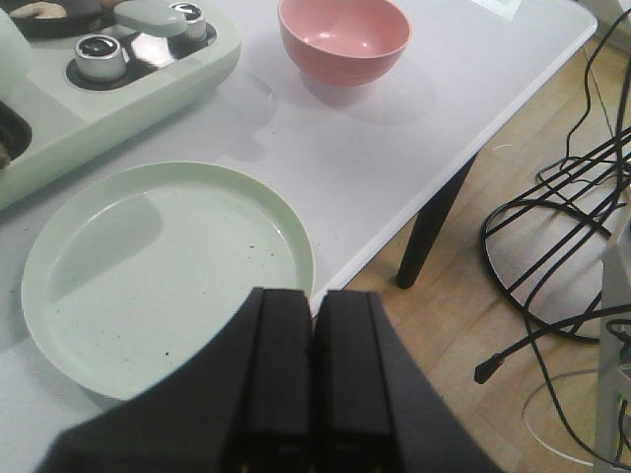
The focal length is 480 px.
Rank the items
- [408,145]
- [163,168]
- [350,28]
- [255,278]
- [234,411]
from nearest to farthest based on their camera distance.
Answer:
[234,411]
[255,278]
[163,168]
[408,145]
[350,28]

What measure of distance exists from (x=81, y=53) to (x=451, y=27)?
0.454 metres

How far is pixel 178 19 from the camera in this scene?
1.178 ft

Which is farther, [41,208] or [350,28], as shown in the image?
[350,28]

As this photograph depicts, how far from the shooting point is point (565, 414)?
117.7 centimetres

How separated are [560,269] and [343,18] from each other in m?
1.213

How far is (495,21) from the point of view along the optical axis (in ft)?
2.133

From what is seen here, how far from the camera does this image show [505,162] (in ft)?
5.676

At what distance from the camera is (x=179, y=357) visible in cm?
30.2

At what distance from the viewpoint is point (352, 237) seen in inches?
15.30

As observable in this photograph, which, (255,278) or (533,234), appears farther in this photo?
(533,234)

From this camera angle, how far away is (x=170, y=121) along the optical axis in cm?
43.7

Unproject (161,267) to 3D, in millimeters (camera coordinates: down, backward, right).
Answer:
(37, -339, -108)

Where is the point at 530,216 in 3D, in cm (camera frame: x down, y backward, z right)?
(0.6, -157.7, 69.6)

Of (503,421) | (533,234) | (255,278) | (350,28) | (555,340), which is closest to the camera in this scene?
(255,278)

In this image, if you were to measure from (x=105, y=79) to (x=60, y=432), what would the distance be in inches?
9.54

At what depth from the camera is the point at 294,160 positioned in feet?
1.419

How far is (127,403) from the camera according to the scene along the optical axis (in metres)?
0.070

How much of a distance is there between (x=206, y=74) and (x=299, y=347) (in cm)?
36.0

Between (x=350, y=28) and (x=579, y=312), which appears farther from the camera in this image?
(x=579, y=312)

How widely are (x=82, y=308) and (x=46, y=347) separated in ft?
0.113

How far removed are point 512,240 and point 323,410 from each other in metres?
1.548

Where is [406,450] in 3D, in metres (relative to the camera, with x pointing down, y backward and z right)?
(0.032, -0.066, 0.012)
